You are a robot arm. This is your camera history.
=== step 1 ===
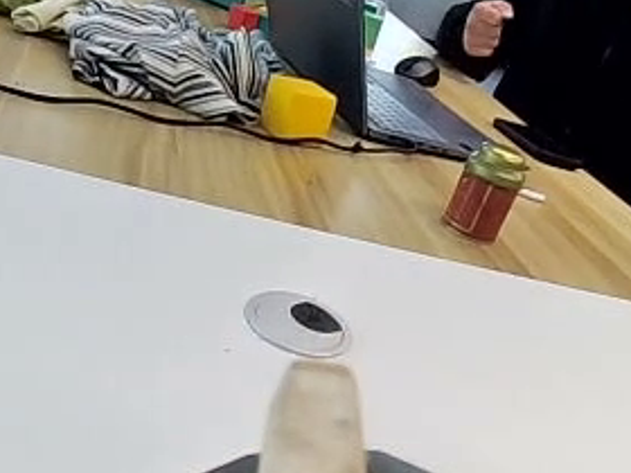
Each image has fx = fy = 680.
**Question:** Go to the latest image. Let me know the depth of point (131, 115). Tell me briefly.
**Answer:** Maybe 59.6 cm.

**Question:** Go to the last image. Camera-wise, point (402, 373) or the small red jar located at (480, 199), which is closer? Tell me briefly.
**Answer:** Point (402, 373), it seems.

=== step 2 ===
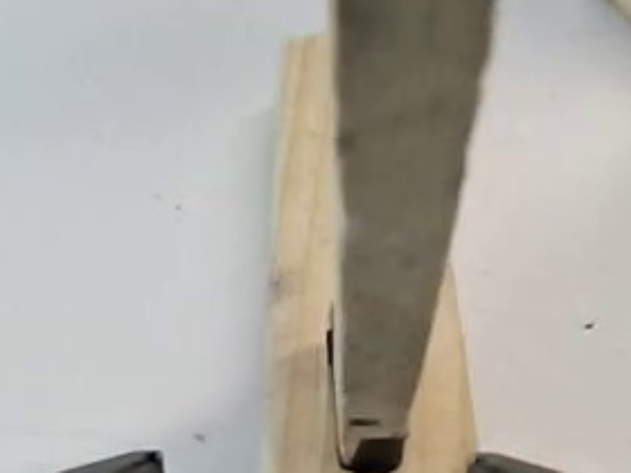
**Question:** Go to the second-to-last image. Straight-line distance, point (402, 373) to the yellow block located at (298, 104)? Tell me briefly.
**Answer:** Best guess: 36.8 cm.

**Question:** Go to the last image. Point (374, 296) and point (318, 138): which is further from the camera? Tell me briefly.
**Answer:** point (318, 138)

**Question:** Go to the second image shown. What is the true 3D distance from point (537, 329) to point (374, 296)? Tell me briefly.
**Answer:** I'd say 8.8 cm.

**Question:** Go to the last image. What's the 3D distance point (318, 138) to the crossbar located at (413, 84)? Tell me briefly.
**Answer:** It's about 12.3 cm.

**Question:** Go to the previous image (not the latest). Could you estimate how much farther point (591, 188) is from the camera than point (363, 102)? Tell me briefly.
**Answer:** Something like 18.1 cm.

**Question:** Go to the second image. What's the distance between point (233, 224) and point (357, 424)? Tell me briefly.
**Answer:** Best guess: 9.0 cm.

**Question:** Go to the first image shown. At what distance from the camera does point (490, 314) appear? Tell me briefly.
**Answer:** About 44.9 cm from the camera.

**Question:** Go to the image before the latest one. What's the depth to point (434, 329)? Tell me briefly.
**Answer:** Estimated at 40.5 cm.

